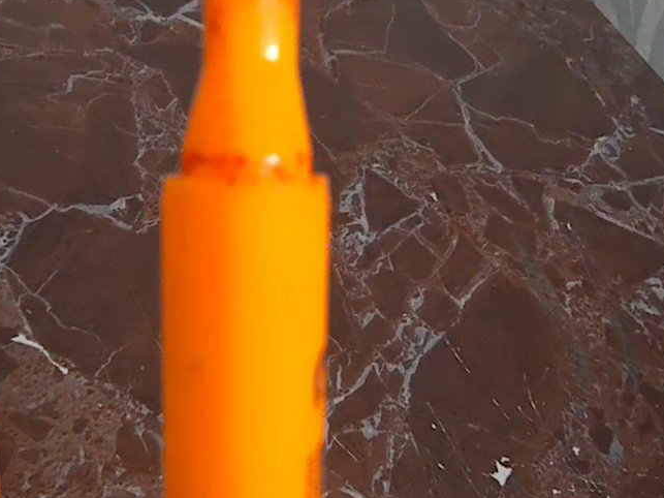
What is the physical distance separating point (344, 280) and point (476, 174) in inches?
5.93

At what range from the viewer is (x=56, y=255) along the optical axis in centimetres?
31.0

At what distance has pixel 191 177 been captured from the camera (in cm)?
5.6

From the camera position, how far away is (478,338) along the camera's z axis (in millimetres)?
393

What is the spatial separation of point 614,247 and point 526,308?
0.357 ft

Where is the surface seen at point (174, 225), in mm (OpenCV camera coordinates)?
(-14, -2, 57)

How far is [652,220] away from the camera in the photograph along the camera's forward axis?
1.748 ft

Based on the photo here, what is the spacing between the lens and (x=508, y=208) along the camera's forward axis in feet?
1.549

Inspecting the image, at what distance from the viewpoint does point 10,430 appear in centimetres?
25.9

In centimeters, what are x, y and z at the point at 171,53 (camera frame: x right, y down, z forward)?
(-10.2, -11.4, 42.3)

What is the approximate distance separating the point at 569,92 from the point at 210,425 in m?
0.588

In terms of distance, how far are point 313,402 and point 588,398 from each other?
0.373 m

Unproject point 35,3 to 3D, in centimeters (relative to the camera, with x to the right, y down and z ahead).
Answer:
(-18.0, -13.8, 39.7)

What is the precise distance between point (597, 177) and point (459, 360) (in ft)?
0.751

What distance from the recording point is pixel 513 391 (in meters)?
0.381

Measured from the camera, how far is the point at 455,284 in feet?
1.345

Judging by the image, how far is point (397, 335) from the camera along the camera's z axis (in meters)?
0.369
